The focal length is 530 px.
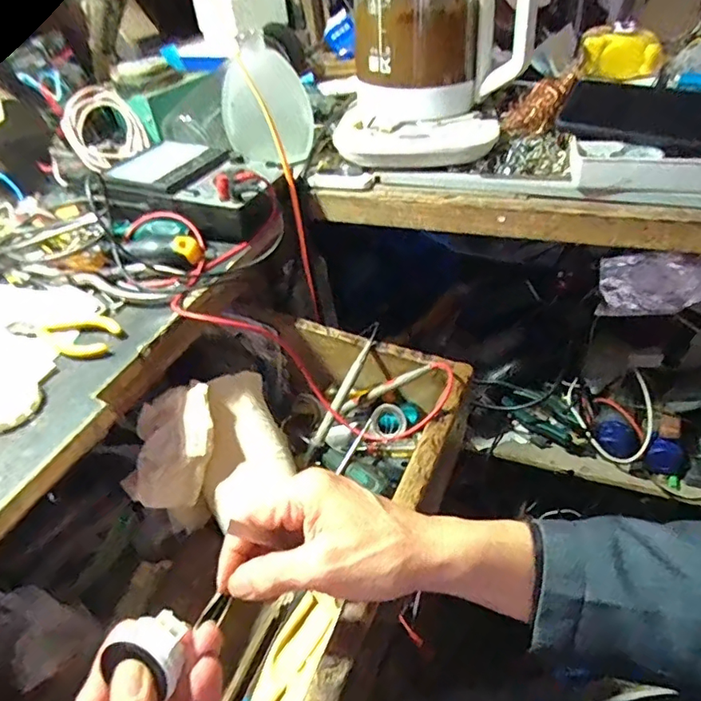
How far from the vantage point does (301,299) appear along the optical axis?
0.626 metres

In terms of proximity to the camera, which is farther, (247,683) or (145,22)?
(145,22)

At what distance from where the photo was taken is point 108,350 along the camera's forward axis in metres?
0.408

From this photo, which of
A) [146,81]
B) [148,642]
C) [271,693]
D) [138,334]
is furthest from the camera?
[146,81]

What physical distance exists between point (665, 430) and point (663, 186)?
0.354 metres

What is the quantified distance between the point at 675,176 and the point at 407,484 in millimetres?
335

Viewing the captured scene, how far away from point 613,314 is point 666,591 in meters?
0.445

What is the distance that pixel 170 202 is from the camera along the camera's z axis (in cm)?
49.2

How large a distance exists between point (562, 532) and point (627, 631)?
61mm

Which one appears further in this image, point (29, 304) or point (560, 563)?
point (29, 304)

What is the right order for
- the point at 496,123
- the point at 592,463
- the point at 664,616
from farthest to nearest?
1. the point at 592,463
2. the point at 496,123
3. the point at 664,616

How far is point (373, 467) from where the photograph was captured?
0.487 m

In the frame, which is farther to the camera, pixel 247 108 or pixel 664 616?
pixel 247 108

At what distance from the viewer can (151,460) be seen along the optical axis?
1.435 feet

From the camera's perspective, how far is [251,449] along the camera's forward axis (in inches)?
17.95

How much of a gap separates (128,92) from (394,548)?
605 mm

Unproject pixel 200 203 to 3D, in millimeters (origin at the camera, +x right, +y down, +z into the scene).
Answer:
(-138, -134, 483)

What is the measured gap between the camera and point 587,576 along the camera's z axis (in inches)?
12.03

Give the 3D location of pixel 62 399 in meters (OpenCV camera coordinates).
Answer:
(-0.203, 0.035, 0.372)

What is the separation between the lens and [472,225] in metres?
0.509

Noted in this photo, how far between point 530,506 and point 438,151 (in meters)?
0.614

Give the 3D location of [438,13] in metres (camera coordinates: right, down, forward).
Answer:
(0.086, -0.328, 0.513)

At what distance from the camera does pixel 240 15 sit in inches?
26.90
